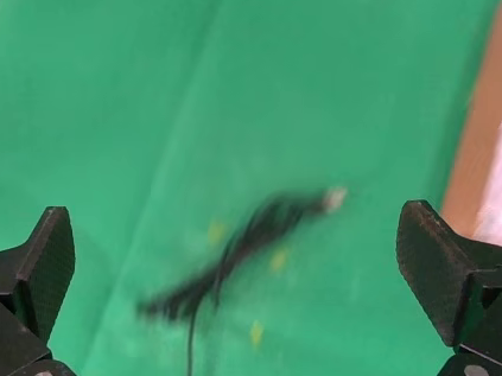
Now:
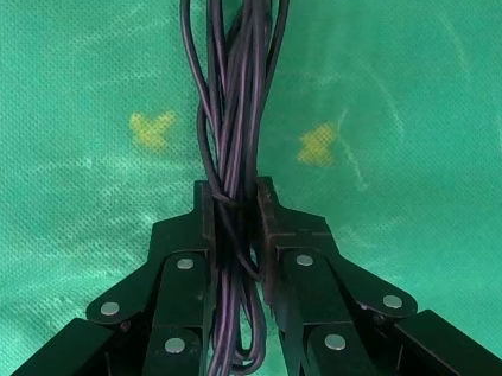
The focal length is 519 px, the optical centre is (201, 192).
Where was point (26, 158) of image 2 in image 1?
[163, 223]
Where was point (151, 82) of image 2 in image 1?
[222, 210]
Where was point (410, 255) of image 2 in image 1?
[306, 321]
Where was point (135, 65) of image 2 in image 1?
[218, 201]
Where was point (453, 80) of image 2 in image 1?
[341, 249]
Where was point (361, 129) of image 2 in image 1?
[299, 257]
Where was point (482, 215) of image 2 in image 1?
[341, 313]
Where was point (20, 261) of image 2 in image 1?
[144, 266]
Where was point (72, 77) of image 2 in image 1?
[193, 198]
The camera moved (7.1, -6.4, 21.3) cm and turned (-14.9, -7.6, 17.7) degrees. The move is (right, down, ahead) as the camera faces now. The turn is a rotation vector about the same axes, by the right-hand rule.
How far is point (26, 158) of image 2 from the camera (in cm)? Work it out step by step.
Same point in image 1: (163, 223)
Lens distortion: small
Corrected for the turn = (163, 223) rotated by (14.9, 7.6, -17.7) degrees = (222, 88)
Shift in x = 222 − 26 = 196 px
Pixels from centre = 222 − 201 = 21 px
Depth = (focal length × move right − pixels from centre × move ahead) ÷ shift = (519 × 7.1 − 21 × 21.3) ÷ 196 = (3684.9 − 447.3) ÷ 196 = 3237.6 ÷ 196 = 16.5 cm
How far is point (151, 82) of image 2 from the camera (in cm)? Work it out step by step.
Same point in image 1: (222, 210)
Lens distortion: small
Corrected for the turn = (222, 210) rotated by (14.9, 7.6, -17.7) degrees = (276, 56)
Shift in x = 276 − 151 = 125 px
Pixels from centre = 276 − 201 = 75 px
Depth = (focal length × move right − pixels from centre × move ahead) ÷ shift = (519 × 7.1 − 75 × 21.3) ÷ 125 = (3684.9 − 1597.5) ÷ 125 = 2087.4 ÷ 125 = 16.7 cm
